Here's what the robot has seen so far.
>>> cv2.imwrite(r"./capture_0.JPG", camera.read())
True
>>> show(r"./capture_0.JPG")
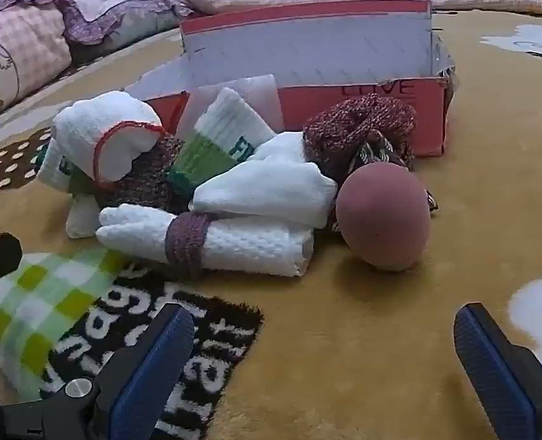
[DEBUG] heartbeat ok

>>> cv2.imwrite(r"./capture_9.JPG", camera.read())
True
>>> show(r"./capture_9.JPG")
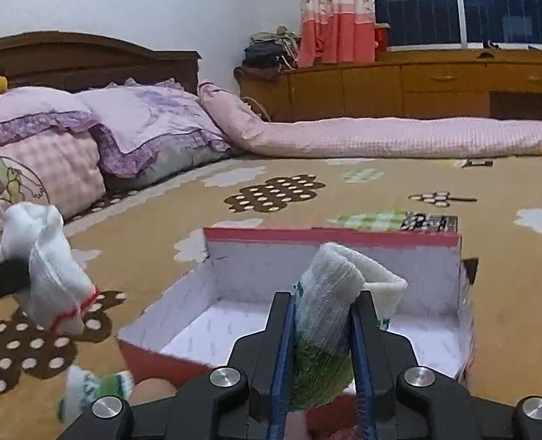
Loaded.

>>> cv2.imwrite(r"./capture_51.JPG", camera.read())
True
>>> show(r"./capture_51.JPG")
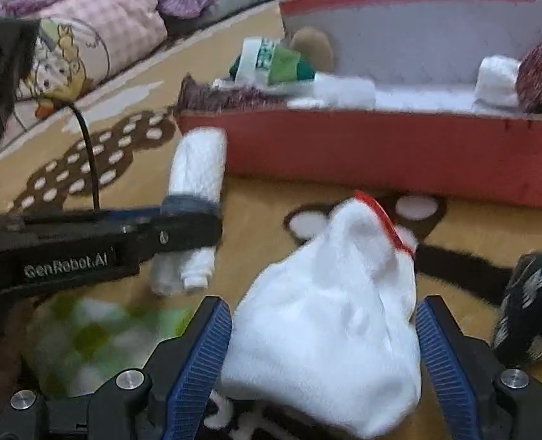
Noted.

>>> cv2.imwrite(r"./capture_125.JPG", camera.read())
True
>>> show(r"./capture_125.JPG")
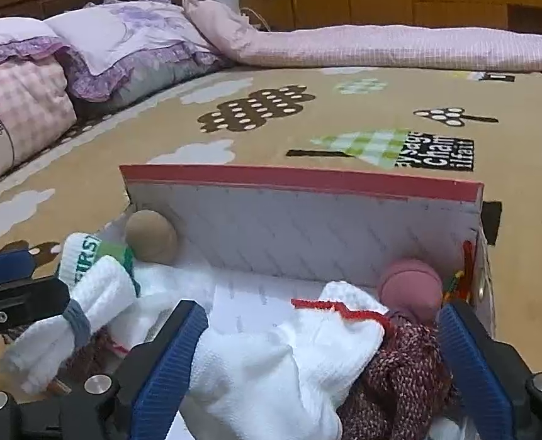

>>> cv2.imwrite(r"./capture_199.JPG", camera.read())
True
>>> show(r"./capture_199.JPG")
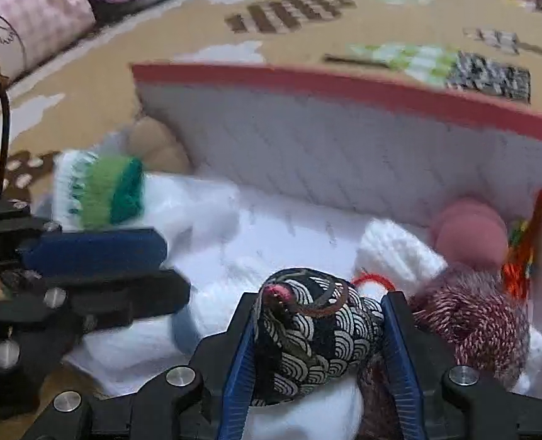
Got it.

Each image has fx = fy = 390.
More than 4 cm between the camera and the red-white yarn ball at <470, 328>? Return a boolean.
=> true
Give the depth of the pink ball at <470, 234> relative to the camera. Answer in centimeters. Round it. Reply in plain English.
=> Looks like 16 cm.
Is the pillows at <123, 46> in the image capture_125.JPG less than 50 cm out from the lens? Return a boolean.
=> false
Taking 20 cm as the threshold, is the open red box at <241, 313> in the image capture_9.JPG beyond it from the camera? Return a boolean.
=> true
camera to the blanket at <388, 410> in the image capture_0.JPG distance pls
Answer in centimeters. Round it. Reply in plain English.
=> The camera is 11 cm from the blanket at <388, 410> in the image capture_0.JPG.
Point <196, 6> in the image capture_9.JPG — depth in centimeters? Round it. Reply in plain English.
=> 220 cm from the camera.
